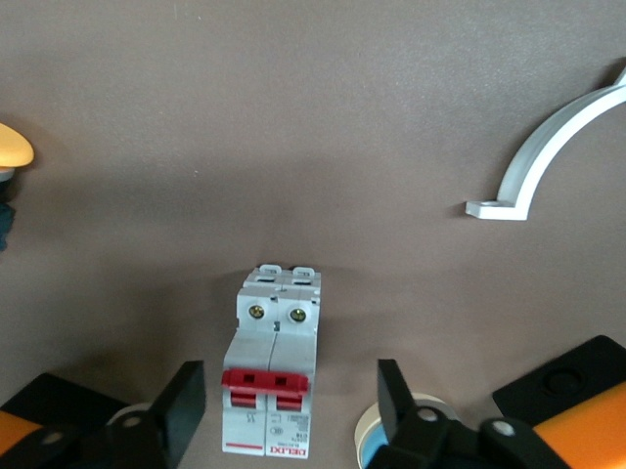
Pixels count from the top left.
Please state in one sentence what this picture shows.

A robotic gripper with black and orange parts is positioned over a grey-brown surface holding a white circuit breaker, a curved pale handle-like piece, a round item with a blue interior, and a partly visible yellow-topped object.

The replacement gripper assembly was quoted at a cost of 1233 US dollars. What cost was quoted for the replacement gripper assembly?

1233 US dollars

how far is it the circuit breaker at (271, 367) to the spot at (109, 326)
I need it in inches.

About 4.9 inches.

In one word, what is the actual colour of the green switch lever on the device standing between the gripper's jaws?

Red

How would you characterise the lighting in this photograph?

Dim, with soft shadows

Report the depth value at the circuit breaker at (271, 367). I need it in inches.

Roughly 5.6 inches.

